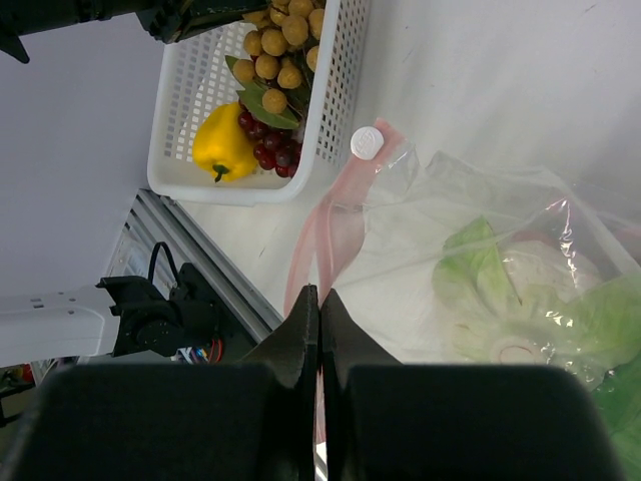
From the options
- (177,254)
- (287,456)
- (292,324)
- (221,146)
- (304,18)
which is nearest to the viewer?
(287,456)

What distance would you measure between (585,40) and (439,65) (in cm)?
11.7

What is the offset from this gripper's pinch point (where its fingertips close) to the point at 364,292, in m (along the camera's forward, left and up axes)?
(0.247, -0.042, -0.028)

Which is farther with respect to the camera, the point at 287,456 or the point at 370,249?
the point at 370,249

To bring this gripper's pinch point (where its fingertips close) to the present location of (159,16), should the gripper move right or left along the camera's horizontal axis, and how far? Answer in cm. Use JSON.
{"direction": "left", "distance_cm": 13.1}

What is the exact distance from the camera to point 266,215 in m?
0.493

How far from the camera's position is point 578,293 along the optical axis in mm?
279

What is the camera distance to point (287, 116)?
404mm

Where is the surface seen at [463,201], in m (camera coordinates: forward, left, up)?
(0.346, -0.123, 0.038)

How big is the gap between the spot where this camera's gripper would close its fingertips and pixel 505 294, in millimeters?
213

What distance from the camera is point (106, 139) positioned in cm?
61.3

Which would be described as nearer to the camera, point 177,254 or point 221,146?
point 221,146

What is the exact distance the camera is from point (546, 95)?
312 millimetres

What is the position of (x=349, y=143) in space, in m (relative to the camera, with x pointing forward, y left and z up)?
(0.424, -0.027, 0.109)

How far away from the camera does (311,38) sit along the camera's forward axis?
0.359 meters

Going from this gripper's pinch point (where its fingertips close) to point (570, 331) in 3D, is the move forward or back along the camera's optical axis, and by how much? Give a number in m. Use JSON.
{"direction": "forward", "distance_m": 0.125}

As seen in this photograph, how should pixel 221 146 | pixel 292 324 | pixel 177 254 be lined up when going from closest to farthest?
pixel 292 324 < pixel 221 146 < pixel 177 254

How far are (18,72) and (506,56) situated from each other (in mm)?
574

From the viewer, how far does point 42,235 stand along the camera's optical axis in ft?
2.069

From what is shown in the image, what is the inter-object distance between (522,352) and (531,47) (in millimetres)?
247

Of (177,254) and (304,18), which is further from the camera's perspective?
(177,254)

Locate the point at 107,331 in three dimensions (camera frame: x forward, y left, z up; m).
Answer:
(0.398, 0.222, -0.088)

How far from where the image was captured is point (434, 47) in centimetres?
37.5

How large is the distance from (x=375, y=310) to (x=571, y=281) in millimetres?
172

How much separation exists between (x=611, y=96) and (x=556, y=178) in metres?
0.068

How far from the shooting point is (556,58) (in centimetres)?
30.9

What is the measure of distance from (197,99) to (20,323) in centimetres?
31.8
